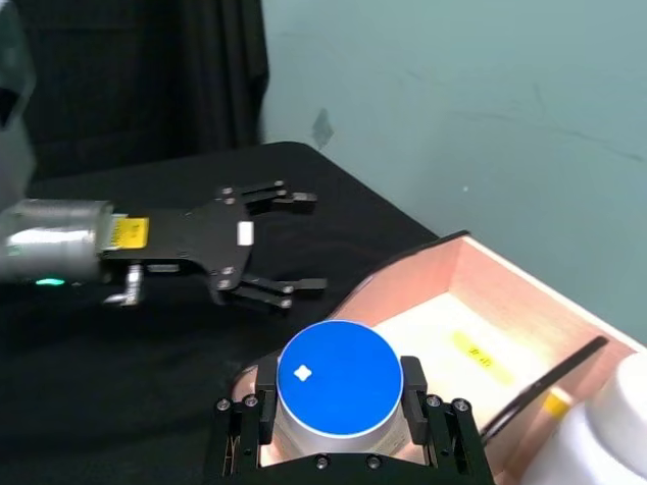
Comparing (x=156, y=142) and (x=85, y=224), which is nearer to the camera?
(x=85, y=224)

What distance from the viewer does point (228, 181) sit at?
0.65 m

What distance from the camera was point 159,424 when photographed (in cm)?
30.6

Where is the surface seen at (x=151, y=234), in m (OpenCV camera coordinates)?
(-0.117, -0.005, 0.271)

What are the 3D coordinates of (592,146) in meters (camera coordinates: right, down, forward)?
(0.239, -0.086, 0.355)

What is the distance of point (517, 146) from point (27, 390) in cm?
50.6

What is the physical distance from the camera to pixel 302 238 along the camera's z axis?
52.5 cm

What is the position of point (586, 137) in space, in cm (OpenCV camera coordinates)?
(23.4, -9.4, 35.7)

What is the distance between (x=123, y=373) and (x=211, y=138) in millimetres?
662

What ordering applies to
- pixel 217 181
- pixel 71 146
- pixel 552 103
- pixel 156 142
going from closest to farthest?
pixel 552 103 < pixel 217 181 < pixel 71 146 < pixel 156 142

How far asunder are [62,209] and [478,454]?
0.27 metres

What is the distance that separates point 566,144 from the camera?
0.37 metres

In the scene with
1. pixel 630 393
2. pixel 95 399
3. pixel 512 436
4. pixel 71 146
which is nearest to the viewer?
pixel 630 393

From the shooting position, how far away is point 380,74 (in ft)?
1.86

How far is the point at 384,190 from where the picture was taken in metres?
0.64

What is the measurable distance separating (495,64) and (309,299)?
1.052ft

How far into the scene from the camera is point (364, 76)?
59.9 cm

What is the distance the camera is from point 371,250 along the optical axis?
0.51m

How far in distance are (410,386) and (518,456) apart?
0.457ft

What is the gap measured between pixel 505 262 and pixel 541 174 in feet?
0.59

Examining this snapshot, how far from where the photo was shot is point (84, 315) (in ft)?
1.30

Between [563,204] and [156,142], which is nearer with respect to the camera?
[563,204]

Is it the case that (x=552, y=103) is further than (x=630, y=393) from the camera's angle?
Yes
